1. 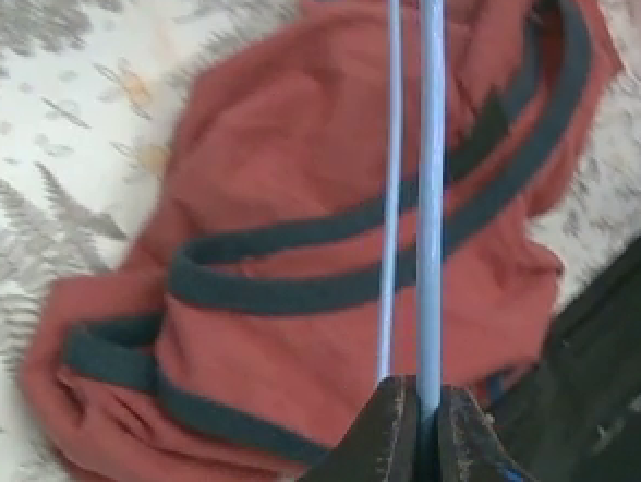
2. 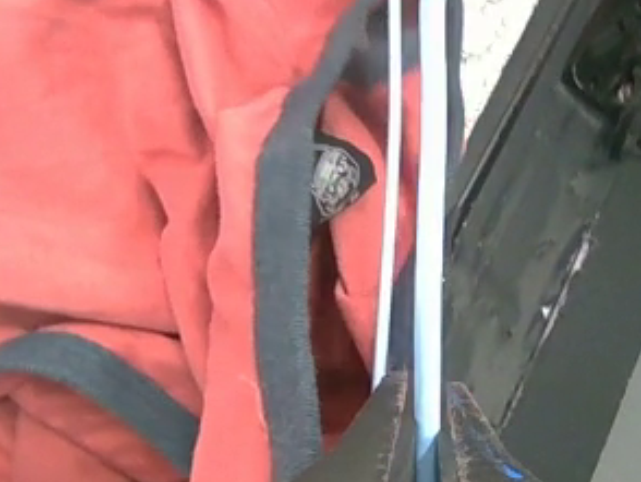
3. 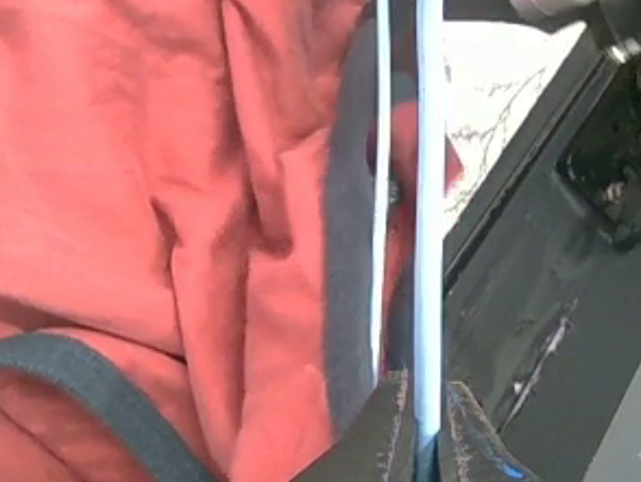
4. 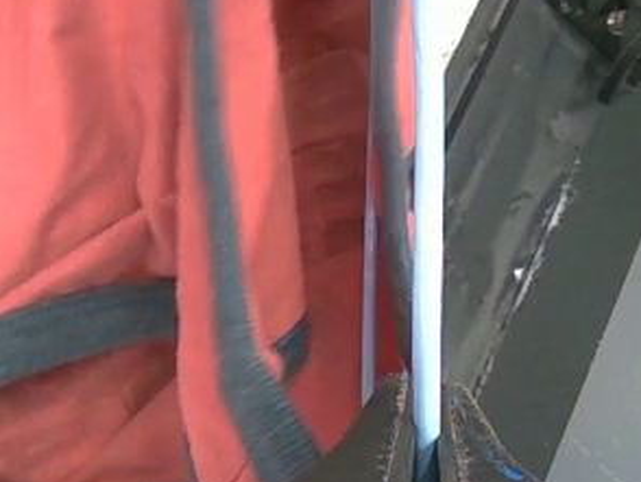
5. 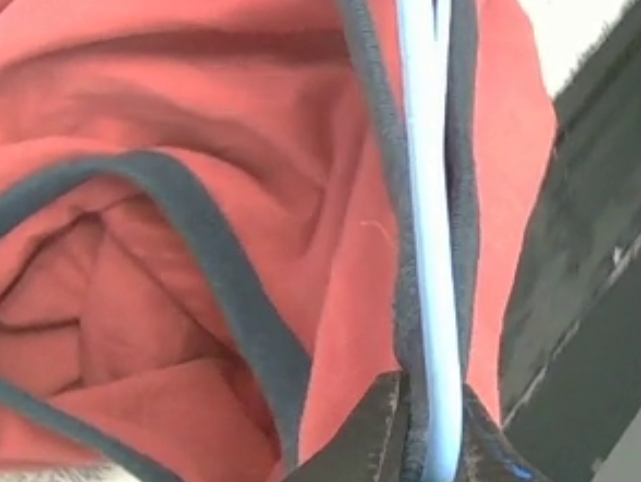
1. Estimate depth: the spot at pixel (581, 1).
Around 40.2 cm.
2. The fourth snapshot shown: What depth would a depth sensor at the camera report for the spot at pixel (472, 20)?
Around 36.0 cm.
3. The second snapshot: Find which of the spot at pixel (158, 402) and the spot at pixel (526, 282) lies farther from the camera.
The spot at pixel (526, 282).
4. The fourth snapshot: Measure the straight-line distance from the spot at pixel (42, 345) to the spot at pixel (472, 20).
Around 21.9 cm.
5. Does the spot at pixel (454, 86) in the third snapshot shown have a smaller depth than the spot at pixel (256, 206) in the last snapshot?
No.
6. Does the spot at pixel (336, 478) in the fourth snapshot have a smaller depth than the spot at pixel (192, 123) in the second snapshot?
Yes.
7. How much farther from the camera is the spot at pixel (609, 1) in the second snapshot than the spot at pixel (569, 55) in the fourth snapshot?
6.5 cm.
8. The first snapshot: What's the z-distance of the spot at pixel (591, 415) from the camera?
Around 49.7 cm.
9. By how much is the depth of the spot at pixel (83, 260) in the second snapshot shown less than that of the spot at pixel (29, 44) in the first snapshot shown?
13.9 cm.
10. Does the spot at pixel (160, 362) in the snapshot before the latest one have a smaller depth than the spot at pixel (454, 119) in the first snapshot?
Yes.
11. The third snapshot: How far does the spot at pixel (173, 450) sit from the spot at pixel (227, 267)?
Around 6.0 cm.
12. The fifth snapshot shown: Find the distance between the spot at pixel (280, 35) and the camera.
Around 28.3 cm.
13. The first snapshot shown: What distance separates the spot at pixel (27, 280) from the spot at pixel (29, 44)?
Around 10.7 cm.
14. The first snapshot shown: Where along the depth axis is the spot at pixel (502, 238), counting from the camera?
Around 39.6 cm.
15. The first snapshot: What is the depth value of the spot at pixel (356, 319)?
Around 36.5 cm.
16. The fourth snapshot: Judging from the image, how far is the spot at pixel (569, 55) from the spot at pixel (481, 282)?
Around 11.5 cm.
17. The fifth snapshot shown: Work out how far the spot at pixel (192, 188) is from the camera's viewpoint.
Around 27.8 cm.
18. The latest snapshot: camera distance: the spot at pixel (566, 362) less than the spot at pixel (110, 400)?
No.
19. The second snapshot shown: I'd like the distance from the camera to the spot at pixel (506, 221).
Around 40.8 cm.
